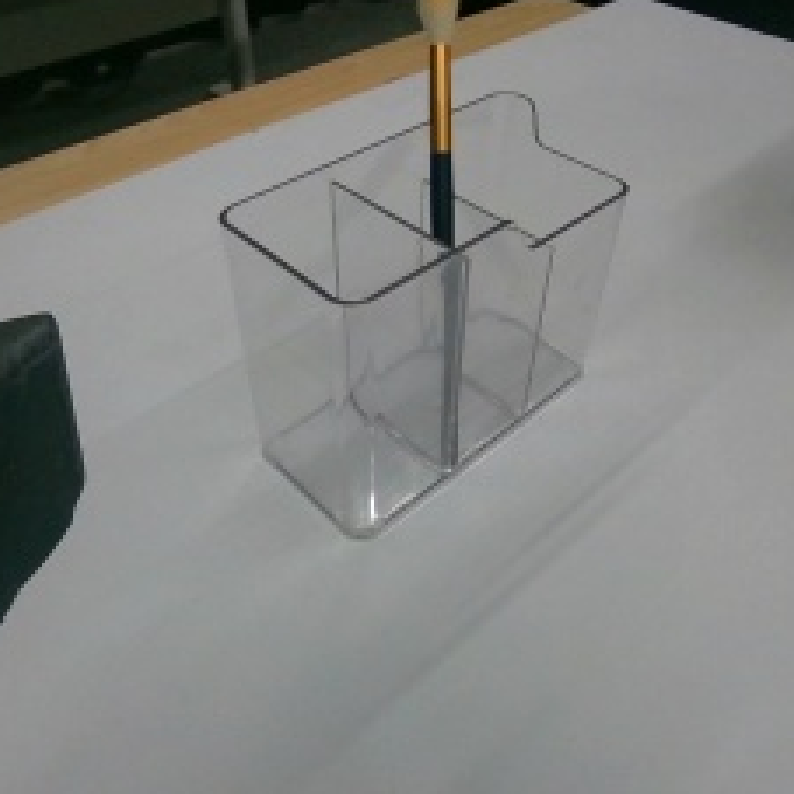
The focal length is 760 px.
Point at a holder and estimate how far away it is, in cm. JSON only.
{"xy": [417, 337], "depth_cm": 21.3}
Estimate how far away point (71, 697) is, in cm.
21.8
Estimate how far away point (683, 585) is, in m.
0.24
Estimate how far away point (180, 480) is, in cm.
27.7
